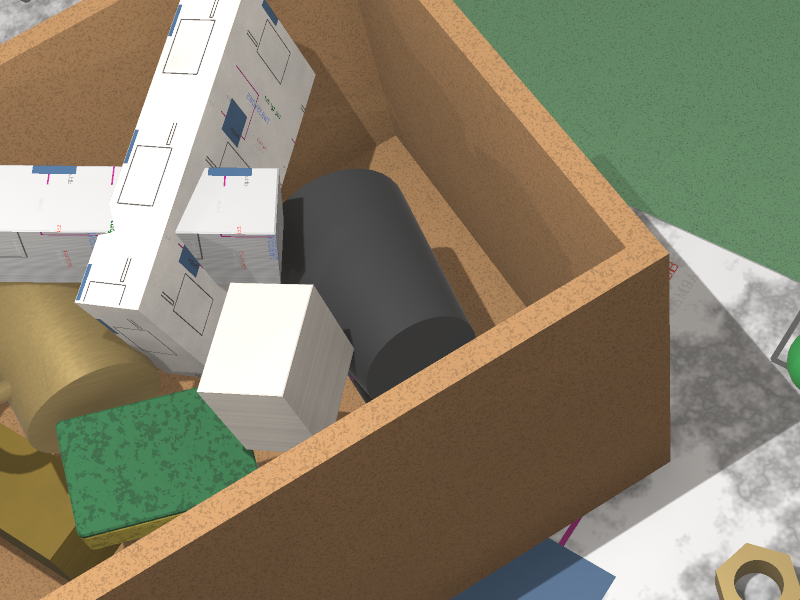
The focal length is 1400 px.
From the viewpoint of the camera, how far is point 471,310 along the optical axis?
84.2cm

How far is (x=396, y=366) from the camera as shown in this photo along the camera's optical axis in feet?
2.228

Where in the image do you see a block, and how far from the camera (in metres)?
(275, 365), 0.613 metres

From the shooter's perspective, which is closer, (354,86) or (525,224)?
(525,224)

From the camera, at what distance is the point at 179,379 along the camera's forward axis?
85.2cm

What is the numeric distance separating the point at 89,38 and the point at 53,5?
13.16 inches

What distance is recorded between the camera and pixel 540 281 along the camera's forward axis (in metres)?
0.768

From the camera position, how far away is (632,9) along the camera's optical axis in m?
2.140

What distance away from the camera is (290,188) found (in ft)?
2.958

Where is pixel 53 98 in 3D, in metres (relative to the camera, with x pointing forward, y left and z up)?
(0.743, 0.184, 0.107)

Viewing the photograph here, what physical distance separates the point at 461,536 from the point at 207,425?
13.8 centimetres

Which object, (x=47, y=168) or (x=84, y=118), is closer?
(x=47, y=168)

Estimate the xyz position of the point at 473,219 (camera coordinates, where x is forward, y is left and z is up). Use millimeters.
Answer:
(839, -44, 48)

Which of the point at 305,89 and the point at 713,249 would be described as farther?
the point at 713,249

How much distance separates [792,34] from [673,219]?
1.202 ft

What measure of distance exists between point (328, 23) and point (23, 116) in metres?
0.183

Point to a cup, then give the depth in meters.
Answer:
(372, 275), 0.682 meters

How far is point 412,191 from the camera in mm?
893

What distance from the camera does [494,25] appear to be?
2170 millimetres
